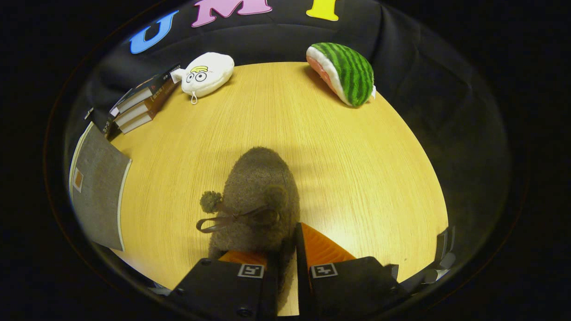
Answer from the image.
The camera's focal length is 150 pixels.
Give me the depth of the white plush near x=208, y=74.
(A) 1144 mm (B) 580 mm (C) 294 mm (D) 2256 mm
C
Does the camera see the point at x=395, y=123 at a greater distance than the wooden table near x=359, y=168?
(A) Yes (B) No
A
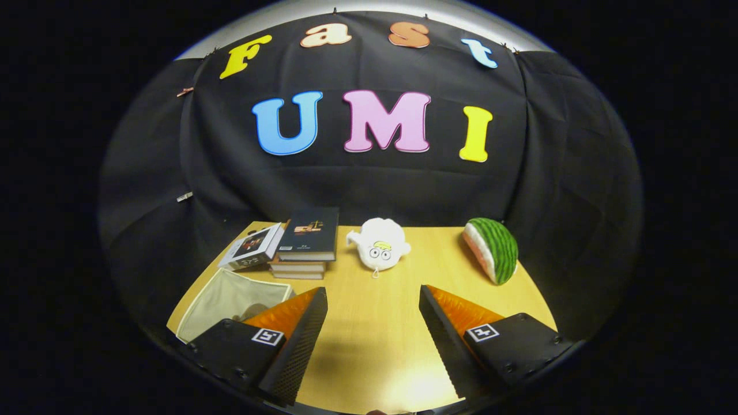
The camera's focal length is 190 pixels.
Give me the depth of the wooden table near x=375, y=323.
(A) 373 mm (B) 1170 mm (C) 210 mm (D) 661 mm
A
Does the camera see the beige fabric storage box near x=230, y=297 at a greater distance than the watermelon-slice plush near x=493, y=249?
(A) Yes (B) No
B
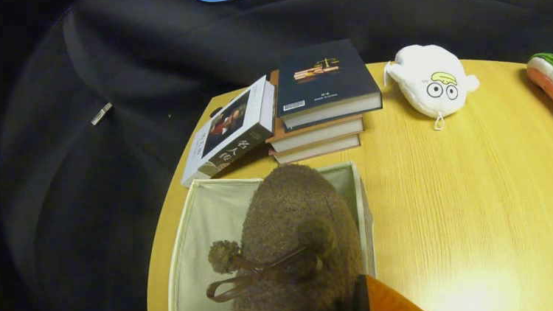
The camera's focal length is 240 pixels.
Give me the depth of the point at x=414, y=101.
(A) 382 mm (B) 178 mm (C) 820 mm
A
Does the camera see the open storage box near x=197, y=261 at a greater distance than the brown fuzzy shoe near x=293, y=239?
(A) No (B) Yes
B
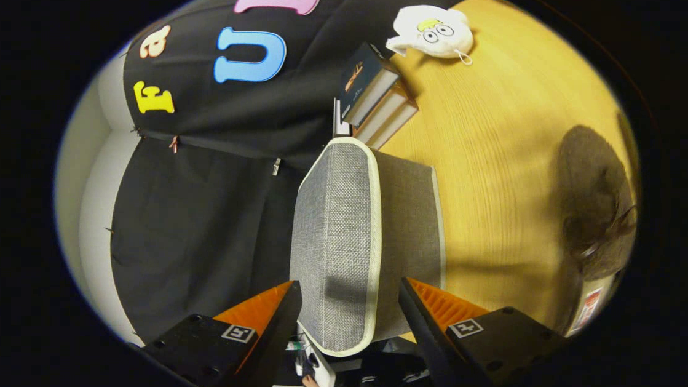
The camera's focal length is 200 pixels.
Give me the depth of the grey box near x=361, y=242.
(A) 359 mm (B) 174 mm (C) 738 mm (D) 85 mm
B
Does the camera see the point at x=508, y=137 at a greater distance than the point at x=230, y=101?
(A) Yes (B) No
B
